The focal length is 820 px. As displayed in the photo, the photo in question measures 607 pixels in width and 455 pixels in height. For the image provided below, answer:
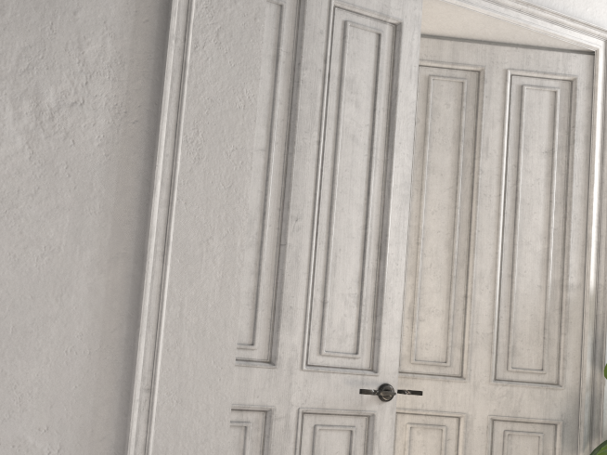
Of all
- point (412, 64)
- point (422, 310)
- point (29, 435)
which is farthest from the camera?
point (422, 310)

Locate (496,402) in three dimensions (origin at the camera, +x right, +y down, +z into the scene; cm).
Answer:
(96, 87, 403)

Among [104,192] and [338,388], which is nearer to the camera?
[104,192]

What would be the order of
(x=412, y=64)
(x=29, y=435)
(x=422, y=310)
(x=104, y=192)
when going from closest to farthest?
(x=29, y=435) < (x=104, y=192) < (x=412, y=64) < (x=422, y=310)

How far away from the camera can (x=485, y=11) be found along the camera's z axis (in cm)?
401

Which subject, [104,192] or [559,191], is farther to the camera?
[559,191]

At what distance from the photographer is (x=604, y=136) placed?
4.28m

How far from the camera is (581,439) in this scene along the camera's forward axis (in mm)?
4004

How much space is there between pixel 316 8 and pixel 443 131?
1.02m

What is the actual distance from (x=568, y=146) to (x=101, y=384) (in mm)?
2660

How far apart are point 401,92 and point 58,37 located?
4.97 feet

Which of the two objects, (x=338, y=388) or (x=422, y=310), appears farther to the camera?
(x=422, y=310)

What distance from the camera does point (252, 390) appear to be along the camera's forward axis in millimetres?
3292

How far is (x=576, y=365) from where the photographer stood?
4.08 m

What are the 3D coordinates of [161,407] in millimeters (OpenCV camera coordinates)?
(-538, 682, 3102)

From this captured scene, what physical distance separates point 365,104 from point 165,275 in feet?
4.01

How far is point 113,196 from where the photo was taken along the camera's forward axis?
3.12m

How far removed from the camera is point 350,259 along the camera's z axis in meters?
3.59

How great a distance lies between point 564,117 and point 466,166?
0.59 m

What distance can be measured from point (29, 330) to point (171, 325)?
0.52 metres

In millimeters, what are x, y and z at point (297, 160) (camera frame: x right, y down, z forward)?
(-25, -283, 3503)

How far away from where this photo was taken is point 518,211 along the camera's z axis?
4.20 metres

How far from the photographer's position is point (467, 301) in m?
4.11
